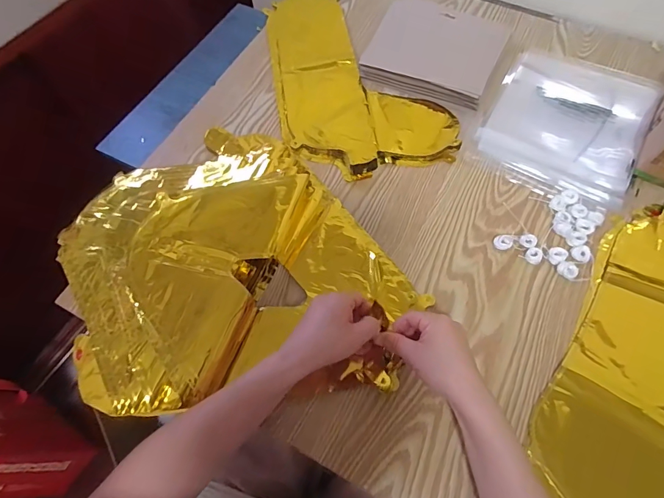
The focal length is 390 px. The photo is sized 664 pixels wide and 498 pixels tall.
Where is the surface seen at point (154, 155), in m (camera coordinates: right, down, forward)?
(-0.264, -0.139, 0.581)

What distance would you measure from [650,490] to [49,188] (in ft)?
4.382

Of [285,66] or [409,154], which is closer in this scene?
[409,154]

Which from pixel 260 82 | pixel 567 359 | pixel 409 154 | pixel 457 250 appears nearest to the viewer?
pixel 567 359

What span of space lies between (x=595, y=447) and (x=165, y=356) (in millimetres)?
459

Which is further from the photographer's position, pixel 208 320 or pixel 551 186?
pixel 551 186

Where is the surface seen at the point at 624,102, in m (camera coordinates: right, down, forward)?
(0.451, -0.227, 0.602)

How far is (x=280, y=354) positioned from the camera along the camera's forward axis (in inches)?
14.44

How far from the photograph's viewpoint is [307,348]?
1.223ft

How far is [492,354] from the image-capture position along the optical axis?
44.2 centimetres

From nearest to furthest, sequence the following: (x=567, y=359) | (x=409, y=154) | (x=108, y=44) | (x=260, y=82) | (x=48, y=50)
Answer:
(x=567, y=359)
(x=409, y=154)
(x=260, y=82)
(x=48, y=50)
(x=108, y=44)

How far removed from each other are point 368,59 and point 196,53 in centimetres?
31.1

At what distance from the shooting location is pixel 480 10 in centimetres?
71.2

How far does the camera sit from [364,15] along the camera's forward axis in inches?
28.11

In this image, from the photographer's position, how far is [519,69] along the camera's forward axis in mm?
632

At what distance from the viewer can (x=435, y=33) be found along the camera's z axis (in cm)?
64.0

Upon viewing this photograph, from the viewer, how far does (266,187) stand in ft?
1.630

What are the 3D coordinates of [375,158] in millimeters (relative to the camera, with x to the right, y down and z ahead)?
(59, -124, 536)

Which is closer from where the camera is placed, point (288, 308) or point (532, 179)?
point (288, 308)

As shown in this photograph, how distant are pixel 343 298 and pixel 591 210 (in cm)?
36.7

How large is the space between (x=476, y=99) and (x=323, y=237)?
12.78 inches

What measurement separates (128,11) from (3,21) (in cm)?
30.7

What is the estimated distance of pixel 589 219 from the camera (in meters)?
0.506
